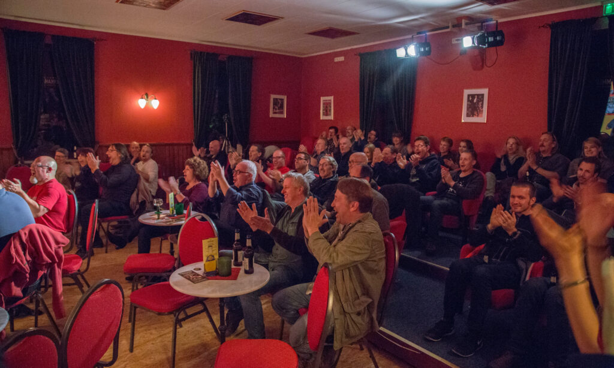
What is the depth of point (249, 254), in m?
2.785
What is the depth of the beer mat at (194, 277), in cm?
269.9
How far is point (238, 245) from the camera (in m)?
2.920
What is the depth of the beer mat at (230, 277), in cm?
272.3
